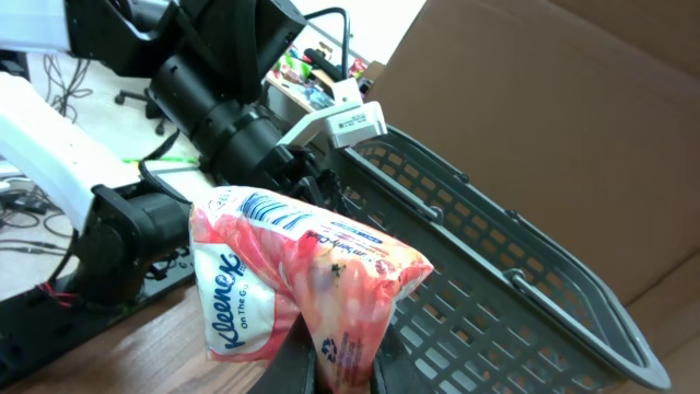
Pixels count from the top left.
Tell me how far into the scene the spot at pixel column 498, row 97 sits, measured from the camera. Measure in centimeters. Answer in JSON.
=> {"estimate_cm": 67.8}
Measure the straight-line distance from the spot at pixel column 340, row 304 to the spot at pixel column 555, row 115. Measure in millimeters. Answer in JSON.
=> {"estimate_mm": 713}
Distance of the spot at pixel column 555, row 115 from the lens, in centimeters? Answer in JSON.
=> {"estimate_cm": 64.8}
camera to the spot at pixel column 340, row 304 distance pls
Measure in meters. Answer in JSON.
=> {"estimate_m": 0.071}
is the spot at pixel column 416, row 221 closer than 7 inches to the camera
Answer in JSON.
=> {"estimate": false}
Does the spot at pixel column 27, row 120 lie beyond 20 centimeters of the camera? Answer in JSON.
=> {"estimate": true}
